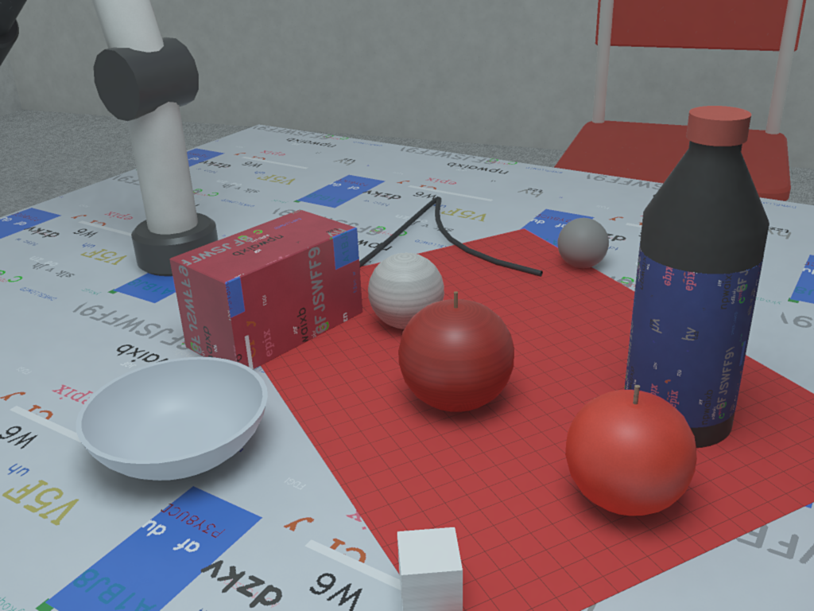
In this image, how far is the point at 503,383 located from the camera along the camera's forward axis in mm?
494

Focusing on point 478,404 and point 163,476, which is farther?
point 478,404

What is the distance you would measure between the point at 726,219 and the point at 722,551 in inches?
6.52

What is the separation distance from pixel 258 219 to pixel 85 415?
15.25 inches

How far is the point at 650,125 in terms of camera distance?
6.144 feet

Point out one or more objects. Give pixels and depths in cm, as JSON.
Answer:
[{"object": "box", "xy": [268, 288], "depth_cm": 55.4}, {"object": "bowl", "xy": [172, 417], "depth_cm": 51.1}]

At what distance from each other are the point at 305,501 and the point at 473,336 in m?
0.134

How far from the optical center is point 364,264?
720 mm

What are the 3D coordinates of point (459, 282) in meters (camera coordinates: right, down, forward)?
(0.044, -0.019, 0.679)

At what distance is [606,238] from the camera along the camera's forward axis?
0.677 meters

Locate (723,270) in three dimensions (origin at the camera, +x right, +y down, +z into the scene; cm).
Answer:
(16.4, -1.8, 42.0)

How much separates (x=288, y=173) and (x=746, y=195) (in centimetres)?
63.6

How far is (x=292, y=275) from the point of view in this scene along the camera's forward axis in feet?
1.863

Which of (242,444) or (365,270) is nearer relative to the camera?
(242,444)

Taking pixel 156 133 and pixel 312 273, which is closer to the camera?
pixel 312 273

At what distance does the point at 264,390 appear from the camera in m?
0.485

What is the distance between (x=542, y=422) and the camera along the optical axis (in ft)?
1.640

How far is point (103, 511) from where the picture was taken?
0.442m
